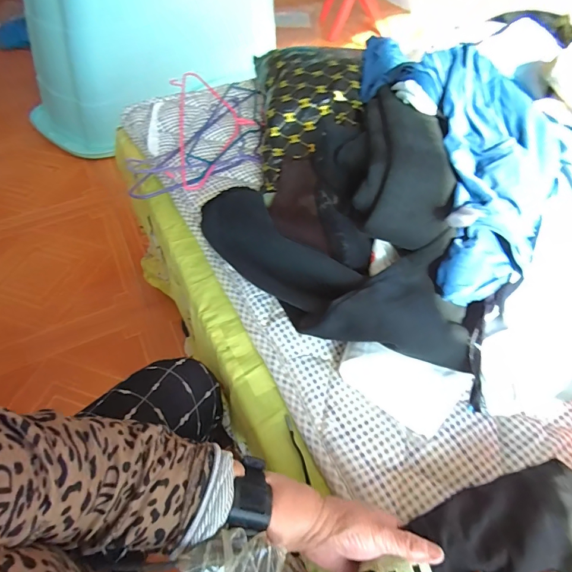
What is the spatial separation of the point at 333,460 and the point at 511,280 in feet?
0.893

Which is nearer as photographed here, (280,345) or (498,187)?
(498,187)

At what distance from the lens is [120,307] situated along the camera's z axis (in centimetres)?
102.7

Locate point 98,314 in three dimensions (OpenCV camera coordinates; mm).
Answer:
(-482, 73, 1018)

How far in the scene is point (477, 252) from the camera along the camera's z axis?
402 mm

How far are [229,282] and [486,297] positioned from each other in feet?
1.114

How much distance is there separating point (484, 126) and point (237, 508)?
1.549 feet

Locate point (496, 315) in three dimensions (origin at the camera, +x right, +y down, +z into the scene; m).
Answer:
(0.229, 0.031, 0.425)

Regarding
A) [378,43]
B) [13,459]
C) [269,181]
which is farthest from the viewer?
[378,43]

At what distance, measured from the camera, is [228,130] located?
0.806 metres

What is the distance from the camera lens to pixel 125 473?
289mm

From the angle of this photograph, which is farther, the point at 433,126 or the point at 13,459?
the point at 433,126

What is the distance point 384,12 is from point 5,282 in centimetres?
243.9

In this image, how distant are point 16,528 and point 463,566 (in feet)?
1.112

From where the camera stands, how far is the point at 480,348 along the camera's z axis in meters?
0.402

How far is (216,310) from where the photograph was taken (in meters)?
0.568

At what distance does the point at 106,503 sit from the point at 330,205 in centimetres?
41.5

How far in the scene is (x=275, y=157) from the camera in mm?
650

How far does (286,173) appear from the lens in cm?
63.5

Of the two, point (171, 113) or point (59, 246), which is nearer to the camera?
point (171, 113)

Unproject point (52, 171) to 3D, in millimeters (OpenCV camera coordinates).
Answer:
(-781, -384, 1326)

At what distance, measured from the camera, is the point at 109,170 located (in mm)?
1361

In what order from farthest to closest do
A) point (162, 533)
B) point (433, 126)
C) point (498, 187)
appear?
point (433, 126), point (498, 187), point (162, 533)
